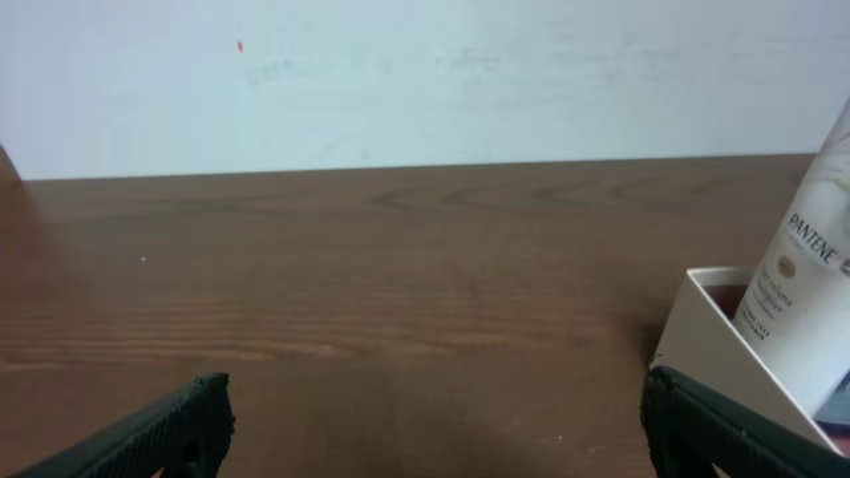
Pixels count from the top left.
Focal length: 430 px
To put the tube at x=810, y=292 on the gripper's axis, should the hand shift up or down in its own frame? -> Go down.
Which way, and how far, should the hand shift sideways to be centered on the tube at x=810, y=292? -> Just about 16.5cm to the right.
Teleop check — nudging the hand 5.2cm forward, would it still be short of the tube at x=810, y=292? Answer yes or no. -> yes
